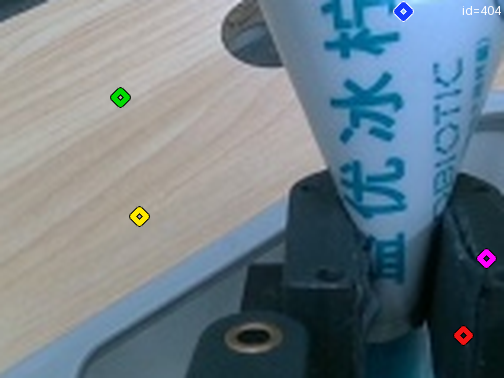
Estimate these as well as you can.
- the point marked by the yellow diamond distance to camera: 0.27 m.
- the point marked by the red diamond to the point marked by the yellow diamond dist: 0.20 m.
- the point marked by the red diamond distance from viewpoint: 0.08 m.
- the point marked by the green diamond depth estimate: 0.31 m.
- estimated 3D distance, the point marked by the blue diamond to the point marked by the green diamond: 0.25 m.
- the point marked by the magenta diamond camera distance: 0.08 m.
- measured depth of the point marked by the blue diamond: 0.07 m.
